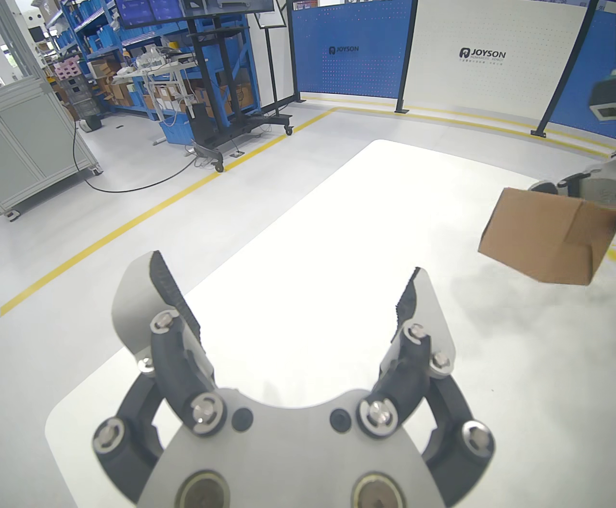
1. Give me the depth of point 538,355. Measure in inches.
Approximately 11.0 in.
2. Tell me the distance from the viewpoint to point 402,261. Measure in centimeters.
Somewhere near 39.9 cm.
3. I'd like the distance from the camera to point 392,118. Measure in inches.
103.0 in or so.
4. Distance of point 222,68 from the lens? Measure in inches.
84.7 in.
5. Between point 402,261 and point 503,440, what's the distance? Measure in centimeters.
Roughly 26.2 cm in a straight line.
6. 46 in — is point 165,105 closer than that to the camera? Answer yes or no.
no
